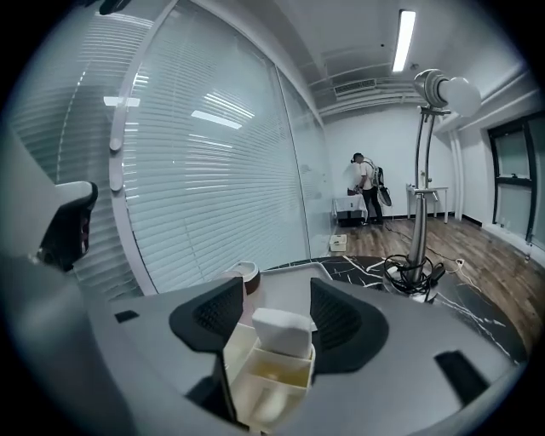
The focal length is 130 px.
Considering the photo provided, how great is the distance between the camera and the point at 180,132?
1.052ft

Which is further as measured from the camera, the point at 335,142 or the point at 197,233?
the point at 335,142

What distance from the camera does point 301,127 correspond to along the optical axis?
49.17 inches

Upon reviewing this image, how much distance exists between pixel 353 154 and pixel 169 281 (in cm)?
364.0

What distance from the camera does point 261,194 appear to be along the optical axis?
67.0cm

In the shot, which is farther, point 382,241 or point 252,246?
point 382,241

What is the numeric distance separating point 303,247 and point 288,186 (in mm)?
537

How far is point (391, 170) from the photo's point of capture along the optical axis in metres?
2.305

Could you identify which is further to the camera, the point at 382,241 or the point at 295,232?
the point at 382,241

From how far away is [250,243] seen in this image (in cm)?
58.7

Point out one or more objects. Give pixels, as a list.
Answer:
- cream plastic compartmented container (264,384)
- white slab-shaped remote control (280,331)

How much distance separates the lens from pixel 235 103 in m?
0.511

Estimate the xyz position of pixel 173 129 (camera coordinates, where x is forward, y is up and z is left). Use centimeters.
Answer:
(30.0, 28.0, 33.0)

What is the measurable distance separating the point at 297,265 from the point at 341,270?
0.160 meters

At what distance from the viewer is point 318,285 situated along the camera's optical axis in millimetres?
85

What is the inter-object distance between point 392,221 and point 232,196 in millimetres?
3429

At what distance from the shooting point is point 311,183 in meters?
1.348

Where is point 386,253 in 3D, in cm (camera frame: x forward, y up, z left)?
(145.9, -52.2, -154.5)
